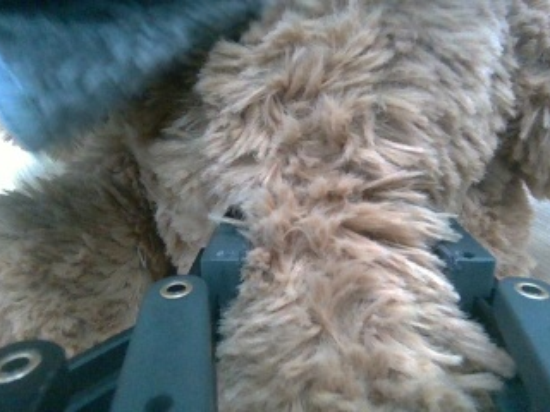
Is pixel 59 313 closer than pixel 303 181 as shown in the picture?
No

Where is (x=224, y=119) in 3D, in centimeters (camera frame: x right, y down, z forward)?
(-1.1, -1.9, 8.1)

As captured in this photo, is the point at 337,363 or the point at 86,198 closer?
the point at 337,363

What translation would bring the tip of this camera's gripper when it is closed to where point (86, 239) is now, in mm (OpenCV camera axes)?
(-71, 3, 2)

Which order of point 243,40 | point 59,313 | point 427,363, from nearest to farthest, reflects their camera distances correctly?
point 427,363 < point 243,40 < point 59,313

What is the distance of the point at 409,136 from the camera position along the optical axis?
2.94 inches

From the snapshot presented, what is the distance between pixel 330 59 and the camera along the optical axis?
7.6 centimetres

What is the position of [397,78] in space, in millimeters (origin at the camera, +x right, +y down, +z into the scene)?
(25, -26, 76)

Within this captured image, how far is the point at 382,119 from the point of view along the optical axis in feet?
0.245

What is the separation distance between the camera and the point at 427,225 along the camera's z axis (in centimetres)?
7.1

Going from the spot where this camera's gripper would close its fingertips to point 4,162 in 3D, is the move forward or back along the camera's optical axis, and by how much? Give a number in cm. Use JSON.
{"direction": "forward", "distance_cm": 12.9}

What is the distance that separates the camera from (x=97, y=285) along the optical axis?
11.3 cm

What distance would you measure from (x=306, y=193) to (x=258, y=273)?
1.8 cm

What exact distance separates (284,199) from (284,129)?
15 millimetres

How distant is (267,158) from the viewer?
0.077m

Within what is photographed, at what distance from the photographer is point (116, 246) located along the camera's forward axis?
0.119m

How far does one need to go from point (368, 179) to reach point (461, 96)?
0.028m

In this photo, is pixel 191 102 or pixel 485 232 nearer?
pixel 191 102

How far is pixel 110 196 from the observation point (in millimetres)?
123

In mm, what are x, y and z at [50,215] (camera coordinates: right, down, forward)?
(-65, 3, 113)

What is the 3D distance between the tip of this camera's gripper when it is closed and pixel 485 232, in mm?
51

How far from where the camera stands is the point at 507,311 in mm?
60

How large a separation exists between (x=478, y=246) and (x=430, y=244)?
10 mm

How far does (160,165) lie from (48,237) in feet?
0.136

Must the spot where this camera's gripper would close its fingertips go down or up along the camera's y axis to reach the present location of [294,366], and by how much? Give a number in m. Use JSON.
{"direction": "down", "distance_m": 0.020}

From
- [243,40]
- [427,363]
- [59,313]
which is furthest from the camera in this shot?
[59,313]

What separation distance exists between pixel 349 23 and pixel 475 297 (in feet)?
0.196
